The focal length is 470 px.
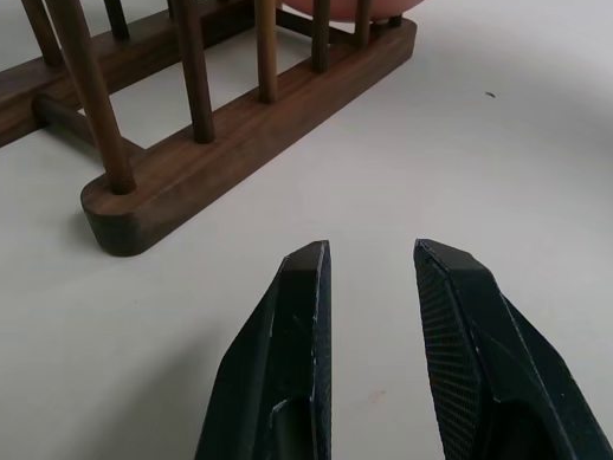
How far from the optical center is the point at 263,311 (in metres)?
0.075

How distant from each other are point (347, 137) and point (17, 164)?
0.465 ft

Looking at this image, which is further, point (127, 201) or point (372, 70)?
point (372, 70)

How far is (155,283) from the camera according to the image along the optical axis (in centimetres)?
15.6

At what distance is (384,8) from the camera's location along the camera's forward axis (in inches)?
9.49

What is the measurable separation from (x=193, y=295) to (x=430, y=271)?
9.1 centimetres

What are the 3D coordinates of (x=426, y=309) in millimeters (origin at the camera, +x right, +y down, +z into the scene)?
(23, 15, 91)

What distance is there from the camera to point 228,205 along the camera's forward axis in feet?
0.606

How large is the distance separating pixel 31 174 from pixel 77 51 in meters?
0.085

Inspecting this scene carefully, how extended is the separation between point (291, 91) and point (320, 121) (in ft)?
0.073

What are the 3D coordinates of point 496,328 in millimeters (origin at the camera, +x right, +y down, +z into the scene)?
(27, 14, 66)

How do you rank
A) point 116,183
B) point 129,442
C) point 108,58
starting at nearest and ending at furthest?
point 129,442 < point 116,183 < point 108,58

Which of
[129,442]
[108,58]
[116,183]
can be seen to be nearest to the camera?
[129,442]

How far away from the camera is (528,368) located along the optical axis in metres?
0.062

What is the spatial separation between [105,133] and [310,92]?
0.317 feet

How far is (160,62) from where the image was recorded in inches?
9.81

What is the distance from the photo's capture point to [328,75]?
0.220m

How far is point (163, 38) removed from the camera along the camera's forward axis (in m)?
0.245

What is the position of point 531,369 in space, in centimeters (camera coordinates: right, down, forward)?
(3.0, 1.9, 6.2)

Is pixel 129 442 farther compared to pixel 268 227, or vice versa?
pixel 268 227

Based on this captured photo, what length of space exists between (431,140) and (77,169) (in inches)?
6.12

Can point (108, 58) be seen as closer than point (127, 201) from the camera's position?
No

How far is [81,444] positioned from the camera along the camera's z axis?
0.392 feet
